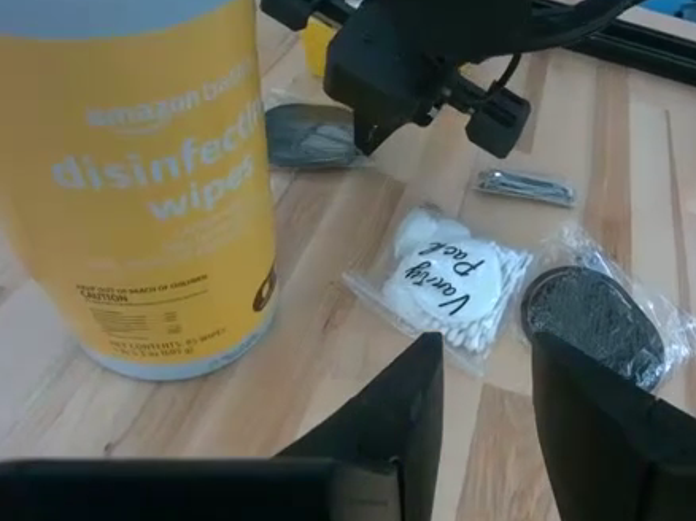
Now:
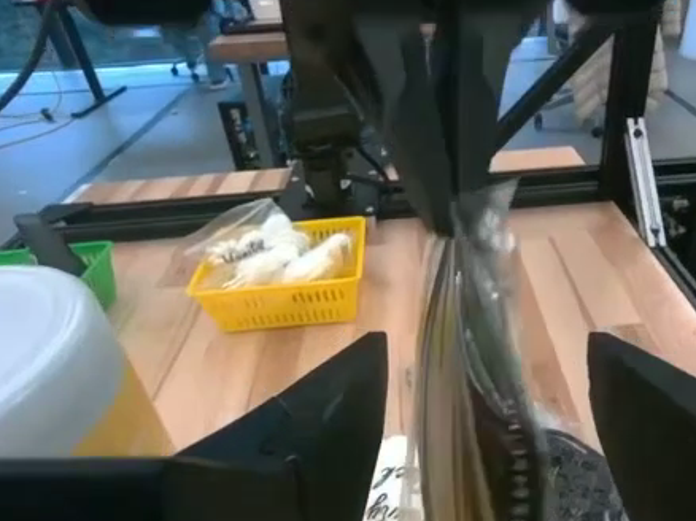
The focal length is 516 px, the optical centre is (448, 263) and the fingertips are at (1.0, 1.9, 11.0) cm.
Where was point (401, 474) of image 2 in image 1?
[450, 252]
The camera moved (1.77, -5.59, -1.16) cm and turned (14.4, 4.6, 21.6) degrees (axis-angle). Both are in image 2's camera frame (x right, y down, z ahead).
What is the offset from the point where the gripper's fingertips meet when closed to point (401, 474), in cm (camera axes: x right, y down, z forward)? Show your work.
Match in image 1: (450, 252)
Lens distortion: small
With the camera's turn undone = (450, 252) rotated by (-14.4, -4.6, -21.6) degrees = (429, 389)
Parallax in y = 389 - 474 = -85 px
Pixels from centre = 389 - 263 = 126 px
Depth = (focal length × move down - pixels from centre × move ahead) / parallax = (516 × (-5.59) - 126 × (-1.16)) / (-85) = (-2884.44 - (-146.16)) / (-85) = -2738.28 / (-85) = 32.2 cm
Right of the camera = (x - centre x) × depth / focal length = (401 - 448) × 32.2 / 516 = -2.9 cm
Down from the camera = (y - centre y) × depth / focal length = (474 - 263) × 32.2 / 516 = 13.2 cm
From the fingertips = (right, down, depth) - fingertips = (-2.9, 13.2, 32.2) - (1.0, 1.9, 11.0) = (-3.9, 11.3, 21.2) cm
Between the fingers? no
